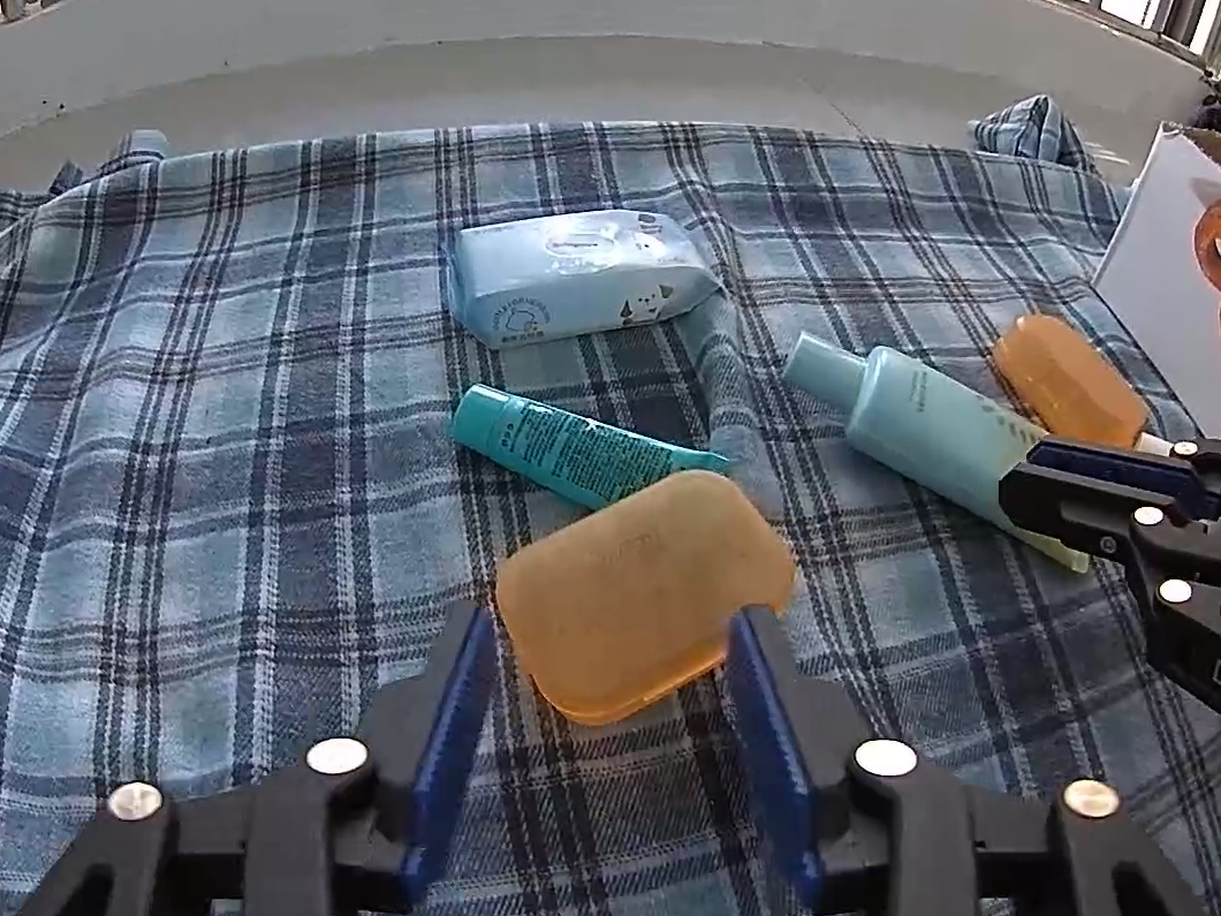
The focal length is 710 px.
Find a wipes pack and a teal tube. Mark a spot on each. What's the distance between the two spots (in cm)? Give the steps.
Wipes pack: at (583, 271), depth: about 21.3 cm
Teal tube: at (596, 463), depth: about 17.8 cm
Gap in the image plane: about 5.8 cm
Depth gap = 21.3 - 17.8 = 3.5 cm
Straight-line distance = sqrt(gap in the image plane^2 + depth gap^2) = sqrt(5.8^2 + 3.5^2) = 6.8 cm
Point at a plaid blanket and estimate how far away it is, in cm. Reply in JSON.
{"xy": [135, 505], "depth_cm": 16.7}
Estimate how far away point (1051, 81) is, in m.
0.511
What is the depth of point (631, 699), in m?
0.138
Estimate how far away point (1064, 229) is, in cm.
31.5
